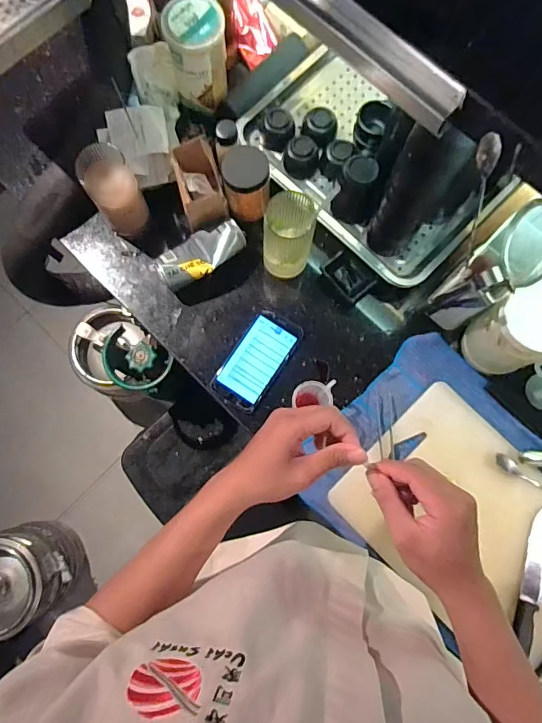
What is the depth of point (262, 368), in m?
0.678
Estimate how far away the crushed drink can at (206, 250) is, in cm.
69.4
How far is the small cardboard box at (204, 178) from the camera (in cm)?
67.6
